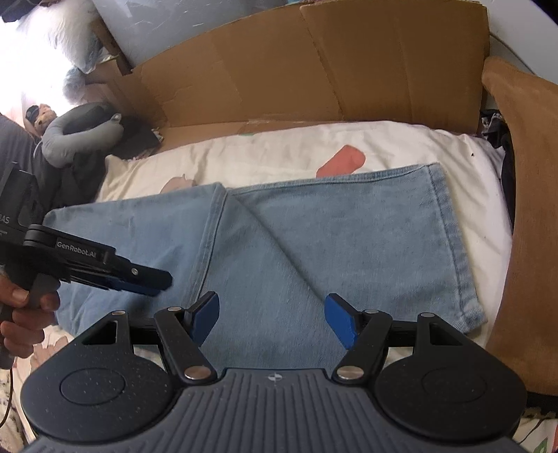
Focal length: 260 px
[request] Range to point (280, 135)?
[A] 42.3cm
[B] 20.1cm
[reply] A
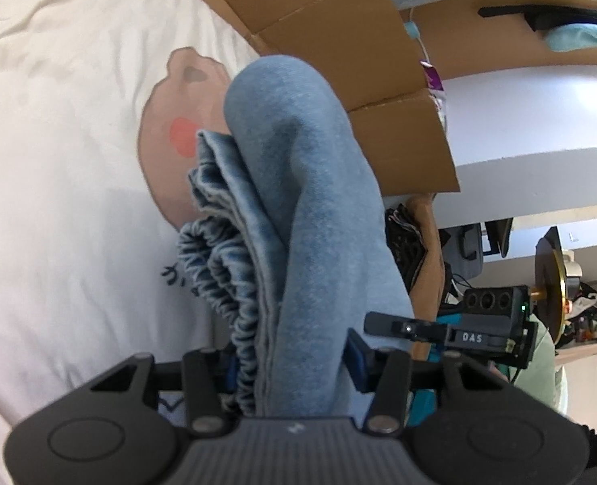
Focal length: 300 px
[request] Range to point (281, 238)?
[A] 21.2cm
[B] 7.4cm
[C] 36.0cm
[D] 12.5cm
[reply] D
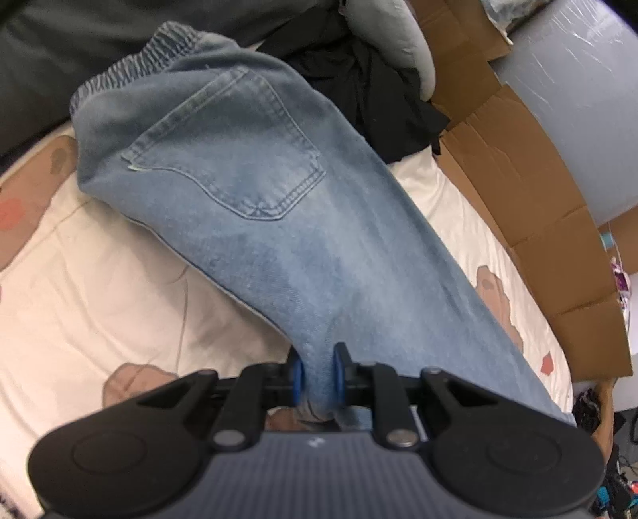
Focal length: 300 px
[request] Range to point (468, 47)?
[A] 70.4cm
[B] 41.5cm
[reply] B
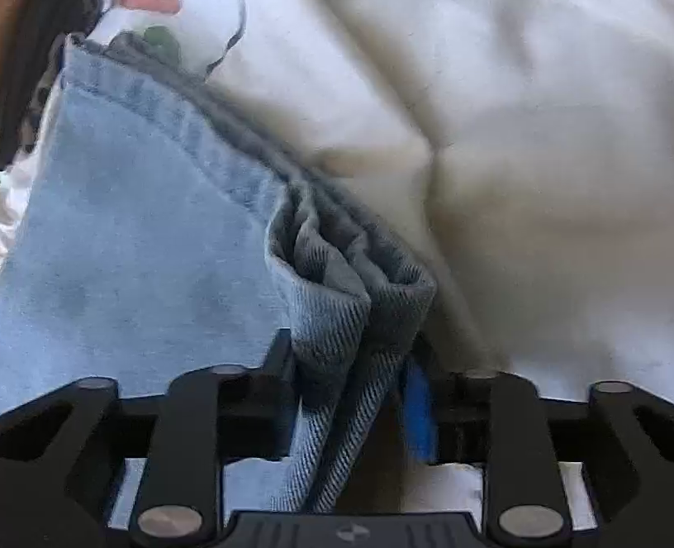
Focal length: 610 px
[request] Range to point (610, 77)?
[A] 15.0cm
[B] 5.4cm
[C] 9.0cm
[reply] A
